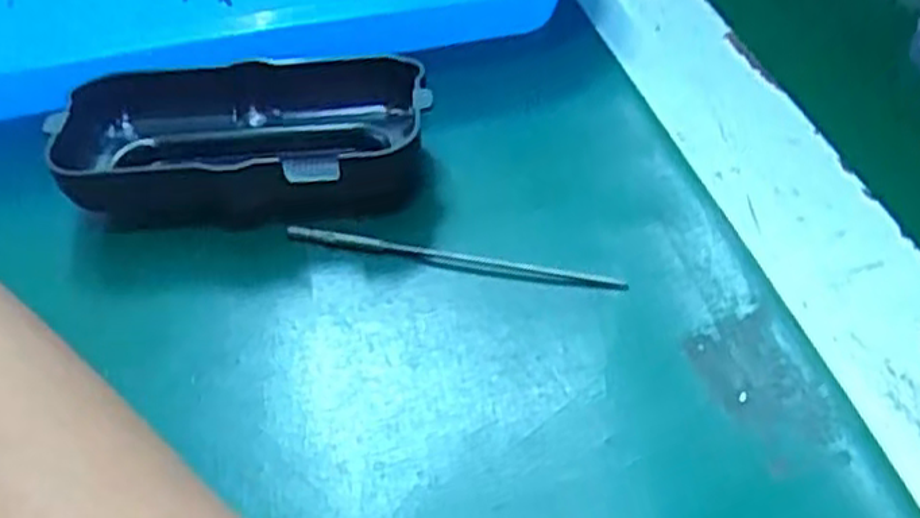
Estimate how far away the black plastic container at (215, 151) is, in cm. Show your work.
Edge pixels: (46, 162), (419, 128)
Physical size: about 11.6 cm
Size in the image = sqrt((419 - 46)^2 + (162 - 128)^2) = 375 px
Focal length: about 900 px
Distance from the camera = focal length * physical size / size in the image = 900 * 11.6 / 375 = 27.8 cm
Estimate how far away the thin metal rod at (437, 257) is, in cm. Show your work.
Edge pixels: (286, 231), (624, 289)
Physical size: about 9.6 cm
Size in the image = sqrt((624 - 286)^2 + (289 - 231)^2) = 343 px
Distance from the camera = focal length * physical size / size in the image = 900 * 9.6 / 343 = 25.2 cm
